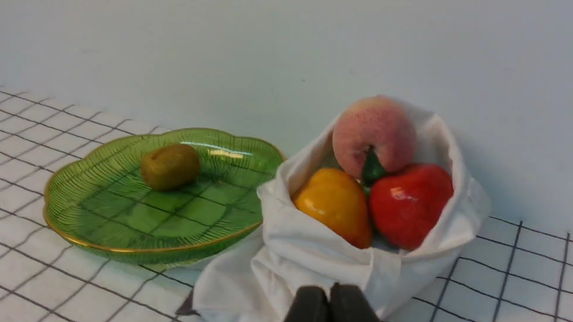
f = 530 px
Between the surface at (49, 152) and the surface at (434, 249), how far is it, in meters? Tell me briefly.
The distance separating the surface at (434, 249) and the surface at (49, 152) is roughly 0.530 meters.

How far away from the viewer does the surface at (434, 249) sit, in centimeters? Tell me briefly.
The surface at (434, 249) has a depth from the camera of 43.6 centimeters.

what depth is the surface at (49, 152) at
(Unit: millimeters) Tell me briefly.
The distance between the lens and the surface at (49, 152) is 727 millimeters.

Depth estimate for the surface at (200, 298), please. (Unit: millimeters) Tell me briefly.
The surface at (200, 298) has a depth from the camera of 440 millimeters.

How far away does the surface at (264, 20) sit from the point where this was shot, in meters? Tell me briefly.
The surface at (264, 20) sits 0.609 meters from the camera.

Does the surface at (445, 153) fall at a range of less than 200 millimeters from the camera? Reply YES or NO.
NO

